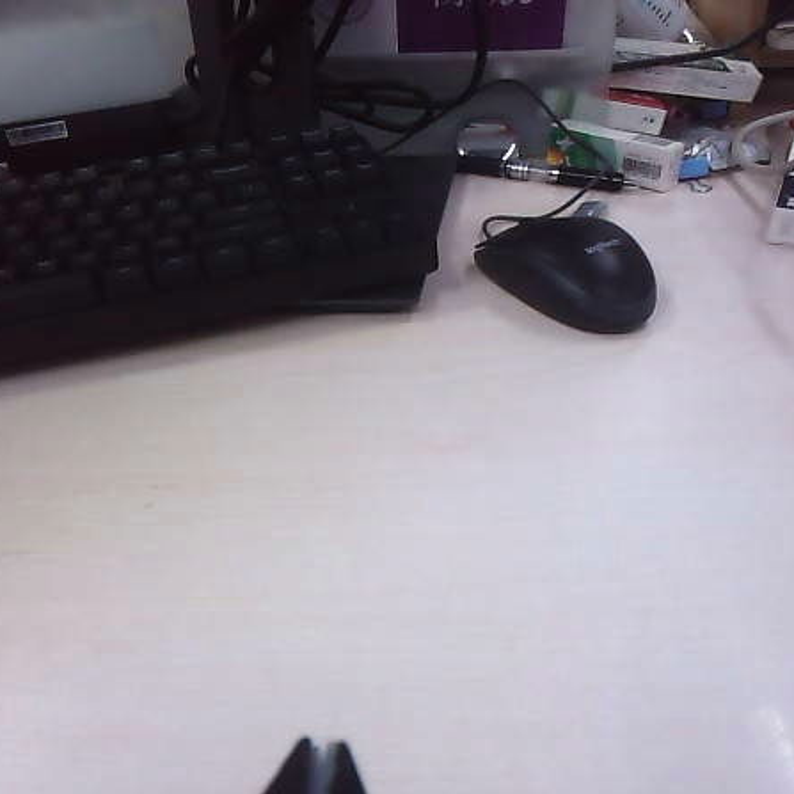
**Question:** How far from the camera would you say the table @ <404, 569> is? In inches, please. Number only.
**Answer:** 11.0

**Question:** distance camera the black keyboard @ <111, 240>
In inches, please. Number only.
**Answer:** 15.9

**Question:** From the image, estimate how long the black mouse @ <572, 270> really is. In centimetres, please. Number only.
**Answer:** 9.0

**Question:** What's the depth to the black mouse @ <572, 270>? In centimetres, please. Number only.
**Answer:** 39.1

